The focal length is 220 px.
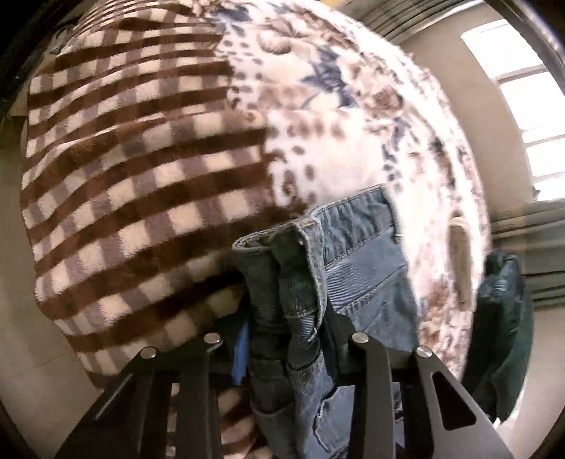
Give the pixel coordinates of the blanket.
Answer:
(148, 169)

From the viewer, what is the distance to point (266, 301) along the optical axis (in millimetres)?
102

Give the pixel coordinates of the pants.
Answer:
[357, 257]

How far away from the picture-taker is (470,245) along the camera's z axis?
37.7 cm
